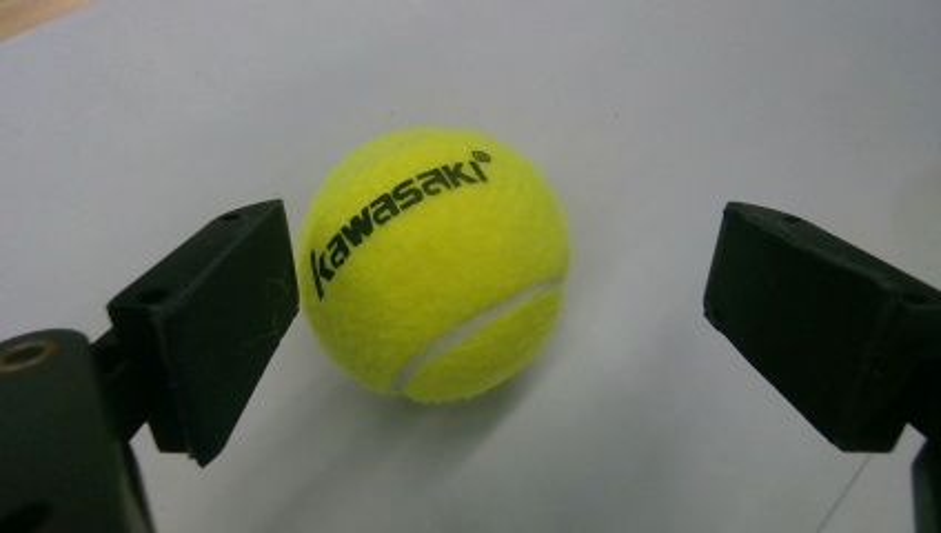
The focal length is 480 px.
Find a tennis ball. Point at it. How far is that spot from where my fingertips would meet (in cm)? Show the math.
Where the fingertips would meet: pixel (491, 245), depth ≈ 10.8 cm
Tennis ball: pixel (433, 247), depth ≈ 9.1 cm
Forward = object depth − fingertip depth = 9.1 − 10.8 = -1.7 cm
Right of the fingertips ≈ -1.2 cm
Down from the fingertips ≈ 0.1 cm
Distance = √(forward² + right² + down²) = √((-1.7)² + (-1.2)² + 0.1²) = 2.1 cm
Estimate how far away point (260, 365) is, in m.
0.083
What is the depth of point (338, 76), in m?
0.178
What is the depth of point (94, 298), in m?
0.141
